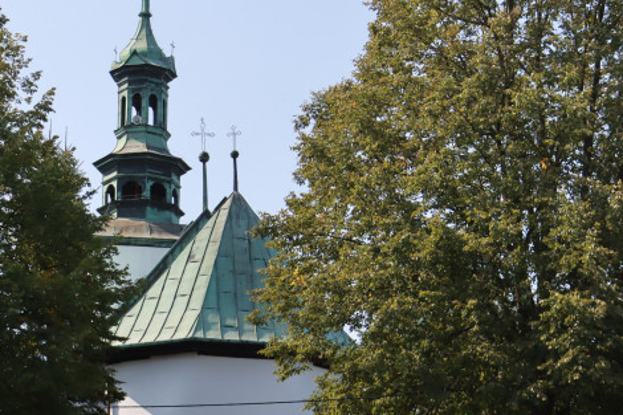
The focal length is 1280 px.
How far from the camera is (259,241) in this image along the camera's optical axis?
3927 centimetres

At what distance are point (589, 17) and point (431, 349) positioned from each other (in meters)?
6.97

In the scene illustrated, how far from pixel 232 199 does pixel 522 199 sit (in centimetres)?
1820

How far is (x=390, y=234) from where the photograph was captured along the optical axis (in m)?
23.9

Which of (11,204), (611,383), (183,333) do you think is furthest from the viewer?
(183,333)

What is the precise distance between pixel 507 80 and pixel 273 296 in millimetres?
6488

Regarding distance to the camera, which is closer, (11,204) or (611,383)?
(611,383)

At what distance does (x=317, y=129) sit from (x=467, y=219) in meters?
4.85

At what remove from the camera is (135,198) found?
63518 millimetres

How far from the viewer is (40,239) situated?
1008 inches

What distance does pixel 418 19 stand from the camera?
25.5 meters

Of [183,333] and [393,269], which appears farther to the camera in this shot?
[183,333]

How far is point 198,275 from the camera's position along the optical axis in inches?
1492

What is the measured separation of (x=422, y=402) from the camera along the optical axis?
23.1 metres

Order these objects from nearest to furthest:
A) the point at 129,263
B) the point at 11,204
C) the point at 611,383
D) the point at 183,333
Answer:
the point at 611,383
the point at 11,204
the point at 183,333
the point at 129,263

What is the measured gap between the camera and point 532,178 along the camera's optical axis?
2336 cm

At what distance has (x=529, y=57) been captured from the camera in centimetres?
2444

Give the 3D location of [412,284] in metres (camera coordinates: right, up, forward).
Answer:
(1.82, -1.39, 23.15)

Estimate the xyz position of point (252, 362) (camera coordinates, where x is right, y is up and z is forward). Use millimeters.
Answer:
(-1641, -4311, 35437)

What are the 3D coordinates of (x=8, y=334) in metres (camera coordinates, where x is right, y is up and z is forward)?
(-5.70, -2.39, 23.78)

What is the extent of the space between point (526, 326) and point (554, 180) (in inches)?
105

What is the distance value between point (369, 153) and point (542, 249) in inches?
160

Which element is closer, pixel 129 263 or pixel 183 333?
pixel 183 333
